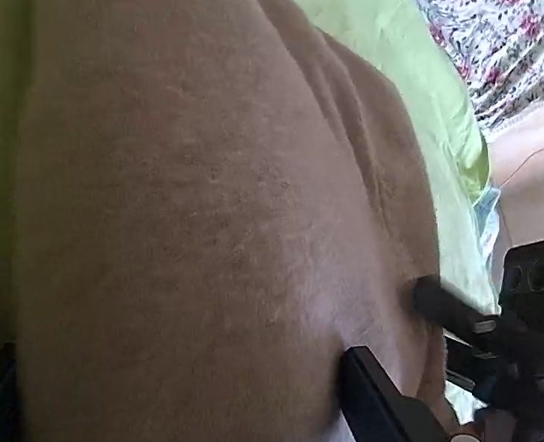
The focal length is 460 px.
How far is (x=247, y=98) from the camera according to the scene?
0.109m

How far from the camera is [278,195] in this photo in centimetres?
10.7

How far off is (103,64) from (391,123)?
169 millimetres

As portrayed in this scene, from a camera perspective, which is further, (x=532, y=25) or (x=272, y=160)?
(x=532, y=25)

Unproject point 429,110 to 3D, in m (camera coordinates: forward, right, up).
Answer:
(0.578, 0.212, 0.143)

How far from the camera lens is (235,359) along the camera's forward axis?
0.088m

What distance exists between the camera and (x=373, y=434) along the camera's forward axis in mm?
96

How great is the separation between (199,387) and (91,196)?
0.043 metres

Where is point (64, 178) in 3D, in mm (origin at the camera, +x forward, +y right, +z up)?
(87, -42, 9)

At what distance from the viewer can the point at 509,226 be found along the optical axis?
1931mm

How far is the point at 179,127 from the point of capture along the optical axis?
0.095 m

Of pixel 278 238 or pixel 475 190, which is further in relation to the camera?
pixel 475 190

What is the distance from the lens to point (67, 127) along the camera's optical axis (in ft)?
0.292

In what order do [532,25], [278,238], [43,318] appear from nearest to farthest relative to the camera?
1. [43,318]
2. [278,238]
3. [532,25]

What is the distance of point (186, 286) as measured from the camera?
0.087 metres

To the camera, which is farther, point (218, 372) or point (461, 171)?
point (461, 171)

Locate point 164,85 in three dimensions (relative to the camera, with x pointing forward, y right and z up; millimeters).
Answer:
(96, -23, 30)

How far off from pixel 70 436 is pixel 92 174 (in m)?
0.053

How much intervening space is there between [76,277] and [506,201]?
7.096ft

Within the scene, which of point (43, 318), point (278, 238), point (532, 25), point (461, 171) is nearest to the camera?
point (43, 318)

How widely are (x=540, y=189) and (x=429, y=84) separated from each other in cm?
161.3

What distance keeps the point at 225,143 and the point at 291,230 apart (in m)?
0.025

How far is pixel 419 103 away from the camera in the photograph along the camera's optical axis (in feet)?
1.760
